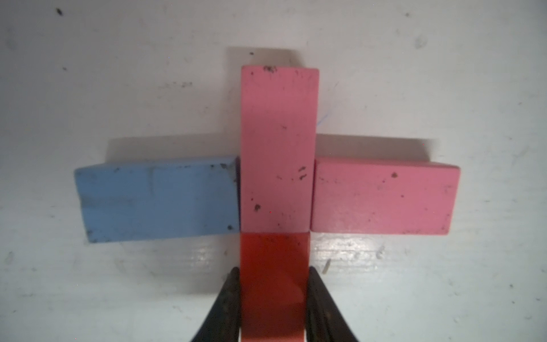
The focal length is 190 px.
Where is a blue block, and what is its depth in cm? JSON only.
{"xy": [156, 201], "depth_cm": 7.4}
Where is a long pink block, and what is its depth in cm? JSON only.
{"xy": [278, 142], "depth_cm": 7.0}
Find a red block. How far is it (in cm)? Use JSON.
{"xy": [273, 284], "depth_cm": 7.7}
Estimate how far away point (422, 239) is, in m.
0.10
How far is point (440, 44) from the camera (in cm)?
8.0
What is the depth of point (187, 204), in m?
0.07
